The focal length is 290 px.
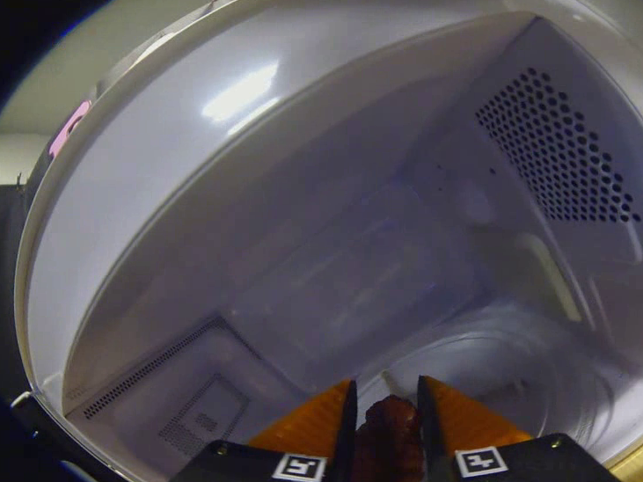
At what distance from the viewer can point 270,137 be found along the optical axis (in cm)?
8.7

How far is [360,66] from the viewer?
0.071 metres

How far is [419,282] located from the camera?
0.270 meters

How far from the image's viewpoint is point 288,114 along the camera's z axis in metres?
0.080

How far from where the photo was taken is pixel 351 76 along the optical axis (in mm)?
75

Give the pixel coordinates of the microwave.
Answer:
(358, 200)

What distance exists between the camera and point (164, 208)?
0.082m

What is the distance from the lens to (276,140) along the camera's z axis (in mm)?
91

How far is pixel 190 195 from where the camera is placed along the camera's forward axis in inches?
3.45
